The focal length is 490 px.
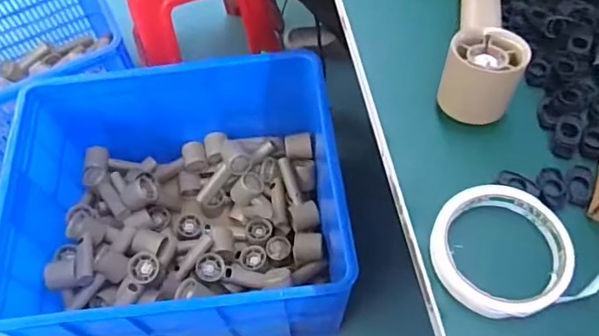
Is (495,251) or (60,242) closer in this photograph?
(495,251)

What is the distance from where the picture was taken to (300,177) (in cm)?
106.5

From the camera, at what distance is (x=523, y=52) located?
388 millimetres

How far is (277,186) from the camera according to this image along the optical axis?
1.06 metres

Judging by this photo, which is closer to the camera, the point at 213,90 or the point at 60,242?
the point at 60,242

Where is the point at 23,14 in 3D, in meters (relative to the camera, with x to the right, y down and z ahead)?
(-0.693, -0.386, 1.216)

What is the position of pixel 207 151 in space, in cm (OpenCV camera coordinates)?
(-20.9, -3.7, 110.8)

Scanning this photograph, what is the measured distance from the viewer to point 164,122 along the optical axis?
1130 millimetres

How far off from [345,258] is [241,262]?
1.120 feet

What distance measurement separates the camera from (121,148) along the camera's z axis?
112.3 cm

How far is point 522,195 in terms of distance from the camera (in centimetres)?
36.8

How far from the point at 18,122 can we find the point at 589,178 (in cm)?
88.3

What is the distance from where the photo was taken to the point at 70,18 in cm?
129.4

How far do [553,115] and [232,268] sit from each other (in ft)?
2.37

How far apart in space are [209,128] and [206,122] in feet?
0.06

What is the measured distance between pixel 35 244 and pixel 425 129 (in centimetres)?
77.0

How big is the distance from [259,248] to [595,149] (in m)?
0.74

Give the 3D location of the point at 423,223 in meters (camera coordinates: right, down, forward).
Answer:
(0.093, 0.042, 0.376)

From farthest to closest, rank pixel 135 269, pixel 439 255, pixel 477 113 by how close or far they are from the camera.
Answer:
pixel 135 269, pixel 477 113, pixel 439 255

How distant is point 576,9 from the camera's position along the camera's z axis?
0.46 meters

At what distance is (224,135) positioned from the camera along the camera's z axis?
3.626 ft

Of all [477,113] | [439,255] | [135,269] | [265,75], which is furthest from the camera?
[265,75]

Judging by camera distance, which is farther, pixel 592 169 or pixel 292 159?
pixel 292 159
